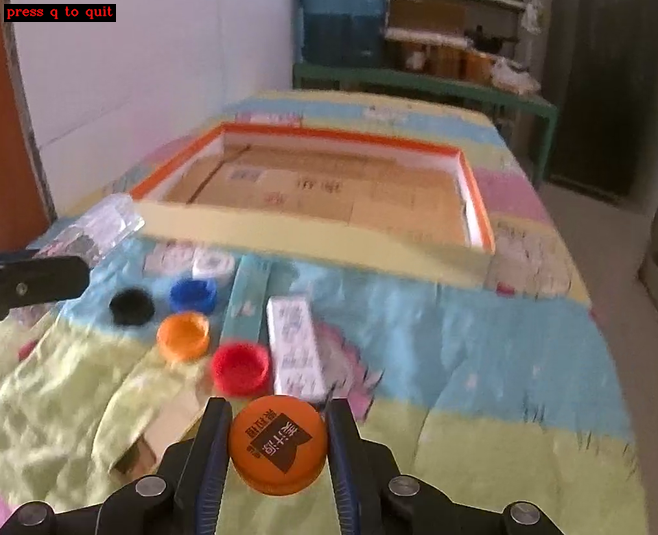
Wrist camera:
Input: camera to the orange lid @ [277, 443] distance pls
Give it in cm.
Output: Looks like 10 cm.
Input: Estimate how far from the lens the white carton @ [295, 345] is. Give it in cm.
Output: 22 cm or so.
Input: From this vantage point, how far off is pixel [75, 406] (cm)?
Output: 18 cm or so.
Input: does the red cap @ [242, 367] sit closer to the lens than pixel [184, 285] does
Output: Yes.
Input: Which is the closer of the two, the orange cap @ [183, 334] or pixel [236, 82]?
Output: It looks like the orange cap @ [183, 334] is nearer.
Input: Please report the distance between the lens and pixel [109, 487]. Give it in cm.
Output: Estimated at 14 cm.
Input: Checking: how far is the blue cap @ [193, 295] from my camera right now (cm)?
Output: Looks like 26 cm.
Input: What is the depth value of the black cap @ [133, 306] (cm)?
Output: About 24 cm from the camera.
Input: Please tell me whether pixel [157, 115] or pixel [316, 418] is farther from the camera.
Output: The farther one is pixel [157, 115].
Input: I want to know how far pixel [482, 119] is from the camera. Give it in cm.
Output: Roughly 75 cm.
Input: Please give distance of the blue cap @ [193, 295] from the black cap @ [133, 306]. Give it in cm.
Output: They're about 4 cm apart.
